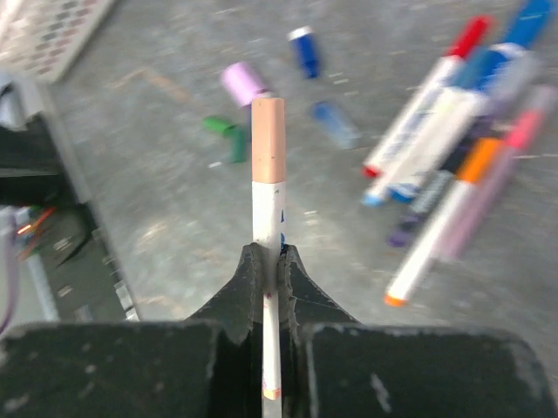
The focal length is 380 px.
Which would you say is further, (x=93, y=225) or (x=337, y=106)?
(x=93, y=225)

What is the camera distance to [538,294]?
219mm

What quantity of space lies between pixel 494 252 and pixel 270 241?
0.166 metres

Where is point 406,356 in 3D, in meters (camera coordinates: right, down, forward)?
(0.011, 0.013, 0.033)

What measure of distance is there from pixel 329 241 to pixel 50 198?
350 millimetres

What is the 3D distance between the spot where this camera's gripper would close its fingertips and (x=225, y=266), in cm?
18.8

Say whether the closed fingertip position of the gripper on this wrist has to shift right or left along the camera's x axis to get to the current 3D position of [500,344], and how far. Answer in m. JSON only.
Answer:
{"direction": "right", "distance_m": 0.022}

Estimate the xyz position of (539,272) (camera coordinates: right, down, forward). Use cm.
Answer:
(15.2, 3.7, 21.9)

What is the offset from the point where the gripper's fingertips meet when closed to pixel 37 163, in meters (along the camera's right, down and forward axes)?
(-0.097, -0.036, 0.004)

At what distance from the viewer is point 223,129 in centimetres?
32.8

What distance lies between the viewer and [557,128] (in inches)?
8.67

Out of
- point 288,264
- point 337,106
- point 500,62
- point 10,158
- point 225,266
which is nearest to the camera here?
point 288,264

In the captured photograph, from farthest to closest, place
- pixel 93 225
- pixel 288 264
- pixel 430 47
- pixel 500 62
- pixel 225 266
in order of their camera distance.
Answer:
pixel 93 225 → pixel 225 266 → pixel 430 47 → pixel 500 62 → pixel 288 264

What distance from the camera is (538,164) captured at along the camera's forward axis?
0.734 feet

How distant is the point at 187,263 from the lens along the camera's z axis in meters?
0.349

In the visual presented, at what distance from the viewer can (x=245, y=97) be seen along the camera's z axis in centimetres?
31.2

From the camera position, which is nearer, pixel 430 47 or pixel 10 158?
pixel 10 158

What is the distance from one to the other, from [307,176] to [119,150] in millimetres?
229

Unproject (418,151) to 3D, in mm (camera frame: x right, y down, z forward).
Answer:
(91, -37, 246)

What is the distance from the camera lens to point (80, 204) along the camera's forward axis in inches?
16.84

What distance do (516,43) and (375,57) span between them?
9.0 centimetres

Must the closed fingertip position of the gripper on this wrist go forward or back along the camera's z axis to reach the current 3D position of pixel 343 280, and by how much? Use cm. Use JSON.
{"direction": "forward", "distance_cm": 12.7}

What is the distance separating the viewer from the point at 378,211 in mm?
268

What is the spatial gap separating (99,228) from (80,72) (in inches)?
7.68

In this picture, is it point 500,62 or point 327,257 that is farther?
point 327,257

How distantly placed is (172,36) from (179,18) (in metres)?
0.018

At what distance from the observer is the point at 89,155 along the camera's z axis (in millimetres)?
434
